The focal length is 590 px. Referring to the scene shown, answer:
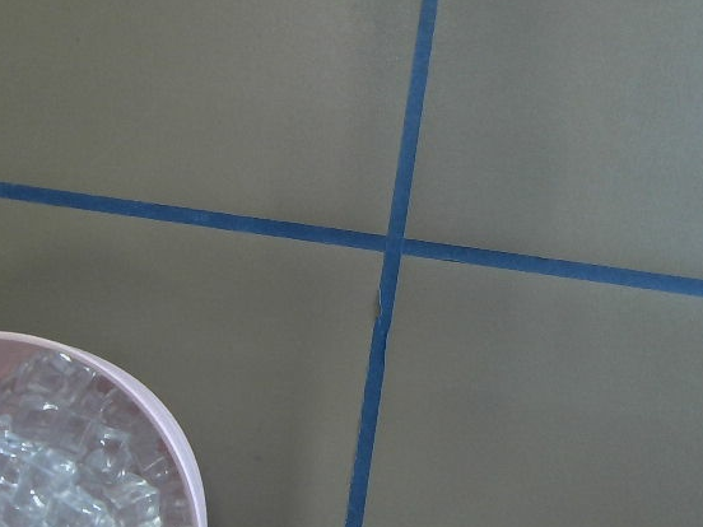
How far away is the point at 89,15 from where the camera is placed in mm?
377

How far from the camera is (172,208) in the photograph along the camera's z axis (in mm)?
366

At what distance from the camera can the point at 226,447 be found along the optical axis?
35.5cm

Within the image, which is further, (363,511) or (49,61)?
(49,61)

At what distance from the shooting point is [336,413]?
35.6 cm

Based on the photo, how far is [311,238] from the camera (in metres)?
0.363

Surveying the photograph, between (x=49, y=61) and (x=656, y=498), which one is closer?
(x=656, y=498)

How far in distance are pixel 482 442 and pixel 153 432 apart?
0.619ft

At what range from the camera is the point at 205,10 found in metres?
0.375

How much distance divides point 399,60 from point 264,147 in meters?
0.100

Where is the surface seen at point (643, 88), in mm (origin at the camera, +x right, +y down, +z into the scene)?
(179, -107, 366)

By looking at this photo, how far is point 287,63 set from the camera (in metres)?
0.372

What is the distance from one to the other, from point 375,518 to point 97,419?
0.170 m

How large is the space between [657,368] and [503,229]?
12.2 cm

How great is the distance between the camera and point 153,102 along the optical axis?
372mm

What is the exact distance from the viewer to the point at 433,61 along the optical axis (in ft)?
1.213

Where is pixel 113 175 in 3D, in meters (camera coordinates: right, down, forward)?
(-0.150, -0.056, 0.369)

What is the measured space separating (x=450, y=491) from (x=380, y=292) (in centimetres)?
12.6

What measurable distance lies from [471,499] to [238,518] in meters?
0.140

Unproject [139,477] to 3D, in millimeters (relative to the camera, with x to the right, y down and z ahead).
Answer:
(-109, 110, 298)
